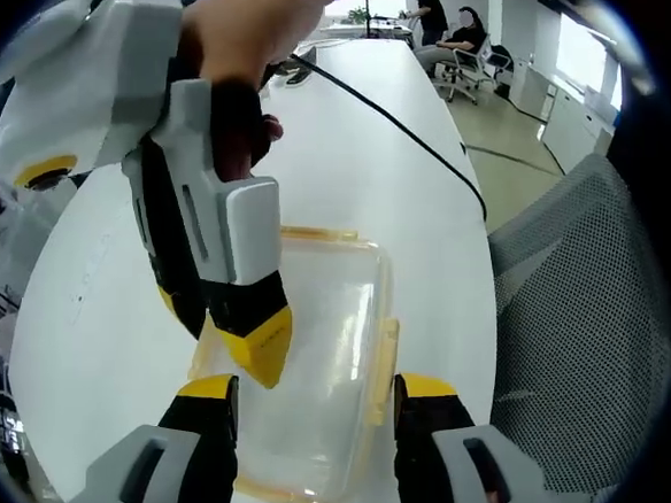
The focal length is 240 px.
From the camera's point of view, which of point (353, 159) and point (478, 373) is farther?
point (353, 159)

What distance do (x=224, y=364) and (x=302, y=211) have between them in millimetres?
185

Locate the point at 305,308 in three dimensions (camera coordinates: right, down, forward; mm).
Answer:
(-28, 51, 215)

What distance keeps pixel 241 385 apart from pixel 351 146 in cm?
34.0

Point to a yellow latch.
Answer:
[383,370]

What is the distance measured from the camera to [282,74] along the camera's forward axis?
0.622 metres

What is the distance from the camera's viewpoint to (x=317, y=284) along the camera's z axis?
0.744 feet

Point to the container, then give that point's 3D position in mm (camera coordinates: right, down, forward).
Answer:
(311, 364), at (-19, 94, 186)

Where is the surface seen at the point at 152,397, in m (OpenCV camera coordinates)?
(-0.193, 0.152, 0.165)

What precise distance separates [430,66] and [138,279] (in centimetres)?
290.3

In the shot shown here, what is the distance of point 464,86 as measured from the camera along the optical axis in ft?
7.224

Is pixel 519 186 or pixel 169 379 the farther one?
pixel 519 186

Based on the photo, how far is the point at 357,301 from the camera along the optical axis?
0.214 metres

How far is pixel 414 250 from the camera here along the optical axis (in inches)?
9.37

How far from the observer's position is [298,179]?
0.311 meters

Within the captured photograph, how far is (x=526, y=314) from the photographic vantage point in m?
0.185

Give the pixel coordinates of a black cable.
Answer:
(403, 129)

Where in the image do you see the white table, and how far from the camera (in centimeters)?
(426,238), 24.5 centimeters

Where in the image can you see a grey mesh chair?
(587, 318)

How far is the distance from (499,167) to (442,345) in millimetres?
1887

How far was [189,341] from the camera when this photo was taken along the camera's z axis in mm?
201

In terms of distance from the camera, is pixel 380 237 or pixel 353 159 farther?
pixel 353 159
